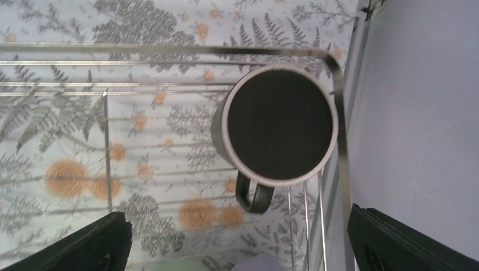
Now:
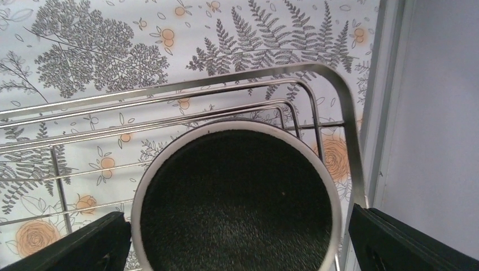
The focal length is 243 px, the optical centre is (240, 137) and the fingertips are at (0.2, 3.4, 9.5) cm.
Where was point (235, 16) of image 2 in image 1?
[254, 24]
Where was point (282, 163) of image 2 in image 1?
[307, 92]
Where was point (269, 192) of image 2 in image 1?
[299, 109]
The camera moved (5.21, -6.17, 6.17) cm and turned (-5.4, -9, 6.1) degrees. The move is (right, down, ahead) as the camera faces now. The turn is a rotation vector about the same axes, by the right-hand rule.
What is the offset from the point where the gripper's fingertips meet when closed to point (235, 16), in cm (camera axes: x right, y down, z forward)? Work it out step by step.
Same point in image 1: (254, 24)
Lens distortion: small
With the camera's turn undone = (254, 24) rotated by (5.4, 9, -6.1) degrees = (280, -11)
Shift in x = 280 − 235 = 45 px
Pixels from centre = 280 − 240 = 40 px
Depth = (focal length × move right − pixels from centre × move ahead) ÷ shift = (243 × 5.21 − 40 × 6.17) ÷ 45 = (1266.03 − 246.8) ÷ 45 = 1019.23 ÷ 45 = 22.6 cm
Right of the camera = (x − centre x) × depth ÷ focal length = (235 − 240) × 22.6 ÷ 243 = -0.5 cm
Down from the camera = (y − centre y) × depth ÷ focal length = (16 − 137) × 22.6 ÷ 243 = -11.3 cm
Offset = (right, down, depth) − fingertips = (-0.5, -11.3, 22.6) − (0.2, 3.4, 9.5) = (-0.7, -14.7, 13.1) cm
Between the fingers? no
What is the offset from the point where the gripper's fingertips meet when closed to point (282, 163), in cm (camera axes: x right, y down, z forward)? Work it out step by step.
Same point in image 1: (307, 92)
Lens distortion: small
With the camera's turn undone = (307, 92) rotated by (5.4, 9, -6.1) degrees = (345, 55)
Shift in y = 55 − 163 = -108 px
Pixels from centre = 55 − 137 = -82 px
Depth = (focal length × move down − pixels from centre × move ahead) ÷ shift = (243 × (-6.17) − (-82) × 6.17) ÷ (-108) = (-1499.31 − (-505.94)) ÷ (-108) = -993.37 ÷ (-108) = 9.2 cm
Right of the camera = (x − centre x) × depth ÷ focal length = (282 − 240) × 9.2 ÷ 243 = 1.6 cm
Down from the camera = (y − centre y) × depth ÷ focal length = (163 − 137) × 9.2 ÷ 243 = 1.0 cm
Offset = (right, down, depth) − fingertips = (1.6, 1.0, 9.2) − (0.2, 3.4, 9.5) = (1.4, -2.4, -0.3) cm
Between the fingers? no
